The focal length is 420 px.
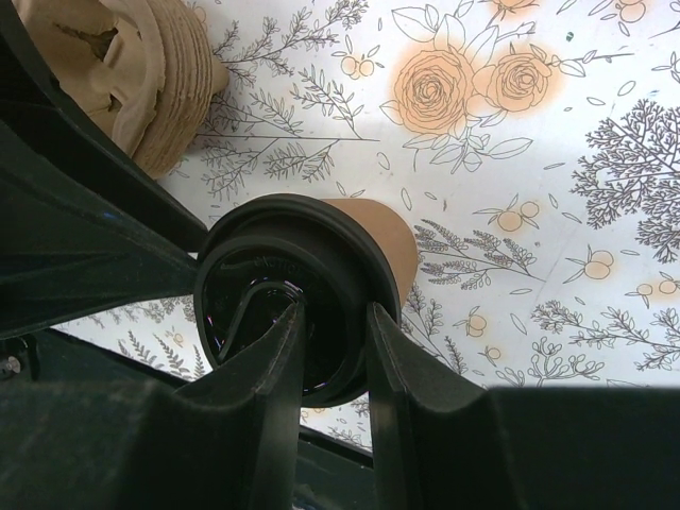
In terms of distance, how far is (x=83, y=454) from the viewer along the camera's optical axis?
31 mm

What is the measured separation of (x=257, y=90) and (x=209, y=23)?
0.169ft

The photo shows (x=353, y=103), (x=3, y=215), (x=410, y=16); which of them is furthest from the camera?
(x=353, y=103)

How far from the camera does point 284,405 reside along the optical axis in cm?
8.9

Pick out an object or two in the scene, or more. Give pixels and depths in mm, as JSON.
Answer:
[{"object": "black lid", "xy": [255, 266], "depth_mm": 152}]

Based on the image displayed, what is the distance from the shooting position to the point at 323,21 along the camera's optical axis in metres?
0.226

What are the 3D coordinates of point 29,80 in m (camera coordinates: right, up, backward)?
(-0.100, 0.058, -0.133)

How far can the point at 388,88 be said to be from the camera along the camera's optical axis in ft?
0.727

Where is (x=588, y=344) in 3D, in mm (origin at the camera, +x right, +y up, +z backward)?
(129, -44, -216)

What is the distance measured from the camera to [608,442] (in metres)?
0.031

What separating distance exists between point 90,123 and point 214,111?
0.120 metres

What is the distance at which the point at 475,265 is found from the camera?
0.748 feet

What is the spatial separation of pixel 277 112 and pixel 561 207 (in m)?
0.166

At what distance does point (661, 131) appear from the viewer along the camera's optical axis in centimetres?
18.1

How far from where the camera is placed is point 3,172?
0.353 ft

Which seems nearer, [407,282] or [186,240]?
[186,240]

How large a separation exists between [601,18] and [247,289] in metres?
0.189

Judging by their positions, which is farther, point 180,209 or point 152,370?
point 152,370
